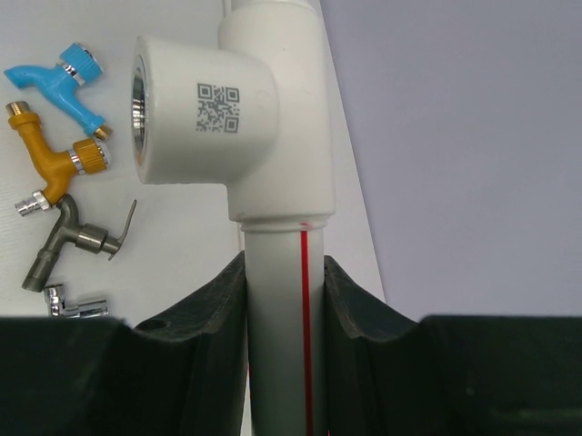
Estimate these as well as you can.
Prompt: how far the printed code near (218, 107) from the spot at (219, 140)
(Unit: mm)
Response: Best guess: 8 mm.

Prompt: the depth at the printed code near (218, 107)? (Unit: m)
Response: It's about 0.086 m away.

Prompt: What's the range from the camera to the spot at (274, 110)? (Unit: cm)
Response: It's about 9.4 cm away.

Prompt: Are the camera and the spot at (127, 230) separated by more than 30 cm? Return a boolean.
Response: true

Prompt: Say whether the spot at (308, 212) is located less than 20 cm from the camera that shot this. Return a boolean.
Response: true

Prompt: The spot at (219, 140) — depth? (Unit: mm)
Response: 89 mm from the camera.

